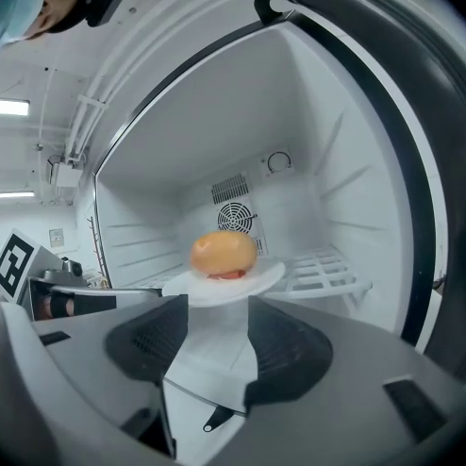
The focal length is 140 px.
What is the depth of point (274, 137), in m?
0.226
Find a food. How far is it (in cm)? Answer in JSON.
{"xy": [227, 260], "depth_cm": 15.2}
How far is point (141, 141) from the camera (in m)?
0.184
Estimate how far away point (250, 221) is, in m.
0.293
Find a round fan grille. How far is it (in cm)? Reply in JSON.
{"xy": [236, 217], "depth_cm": 30.7}
